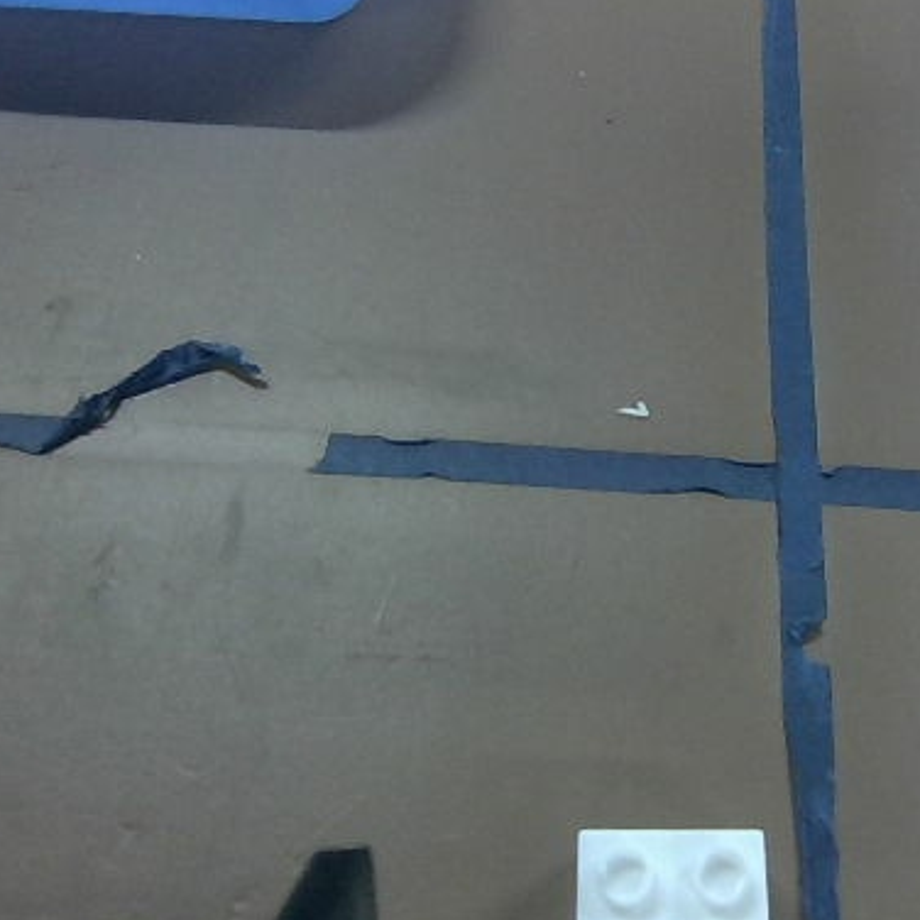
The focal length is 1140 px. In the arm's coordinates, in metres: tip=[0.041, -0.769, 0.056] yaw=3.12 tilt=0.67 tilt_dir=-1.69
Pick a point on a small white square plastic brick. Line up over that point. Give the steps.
Small white square plastic brick: at (671, 901)
Going straight down, the gripper lands at: (692, 912)
Gap right in the image ≈ -0.003 m
Gap up in the image ≈ 0.001 m
Image right, in the arm's axes = (cos(yaw), sin(yaw)) = (cos(3.12), sin(3.12)) = (-1.000, 0.022)
Image up, in the arm's axes = (-sin(yaw), cos(yaw)) = (-0.022, -1.000)
Move = gap right × image right + gap up × image up = -0.003 × (-1.000, 0.022) + 0.001 × (-0.022, -1.000) = (0.003, -0.001) m
Goal = tip + move = (0.041, -0.769) + (0.003, -0.001) = (0.044, -0.770) m
Length of the move = √(0.003² + (-0.001)²) = 0.003 m
Lined up before the move (within 0.02 m)? 0.003 < 0.02, so yes
